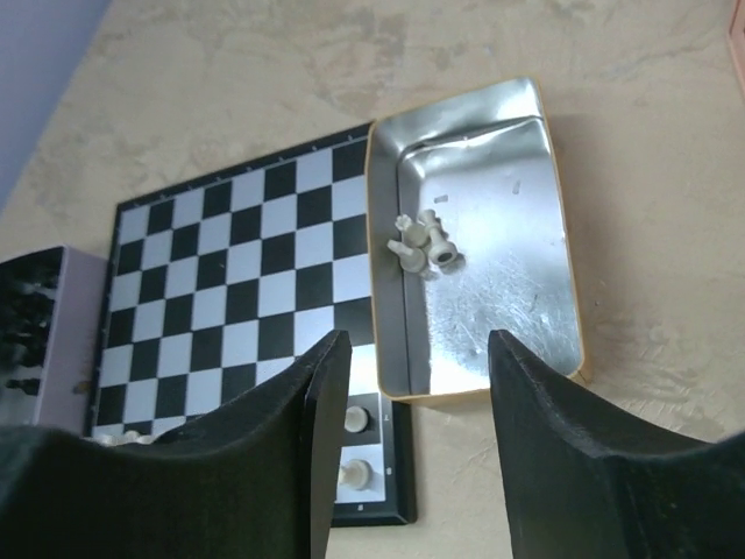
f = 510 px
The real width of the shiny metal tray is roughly 0.12m.
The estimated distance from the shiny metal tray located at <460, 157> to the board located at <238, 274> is 0.19m.
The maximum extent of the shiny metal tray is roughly 0.19m.
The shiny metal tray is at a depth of 0.36m.
